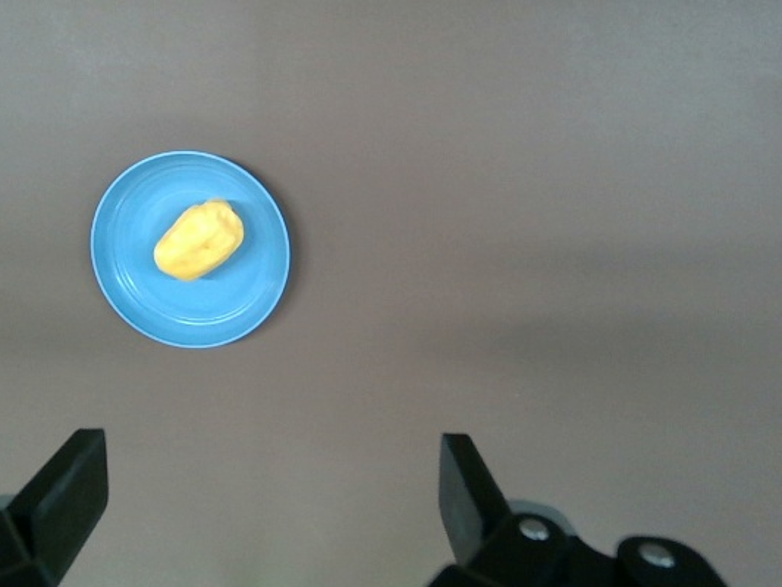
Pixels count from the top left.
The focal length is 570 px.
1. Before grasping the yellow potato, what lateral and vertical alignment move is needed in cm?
left by 8.7, up by 2.1
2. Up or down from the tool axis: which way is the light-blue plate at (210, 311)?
down
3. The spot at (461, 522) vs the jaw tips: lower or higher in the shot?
lower
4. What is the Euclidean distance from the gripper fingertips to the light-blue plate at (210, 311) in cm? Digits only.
43.4
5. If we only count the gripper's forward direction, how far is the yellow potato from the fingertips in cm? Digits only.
36.5
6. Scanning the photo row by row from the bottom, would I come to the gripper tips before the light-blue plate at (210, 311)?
yes
